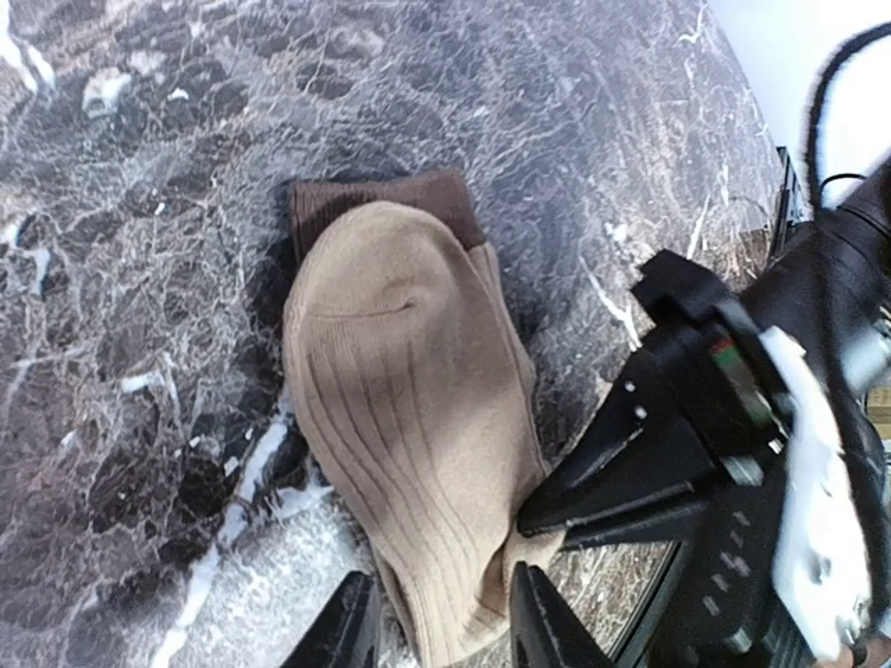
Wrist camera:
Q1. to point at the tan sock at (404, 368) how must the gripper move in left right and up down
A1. Shift 11 millimetres to the left and 17 millimetres up.

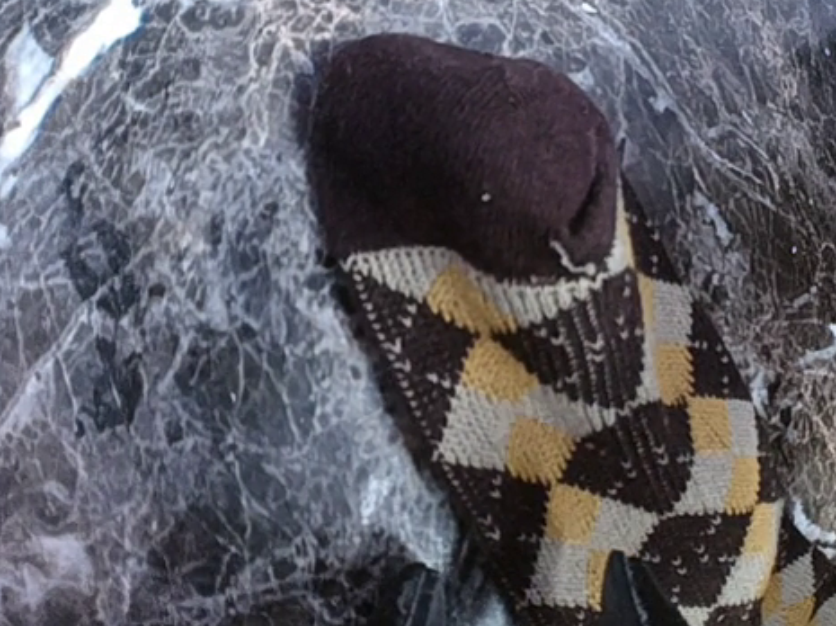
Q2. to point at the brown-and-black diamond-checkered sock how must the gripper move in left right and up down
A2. Shift 6 millimetres to the right and 26 millimetres up.

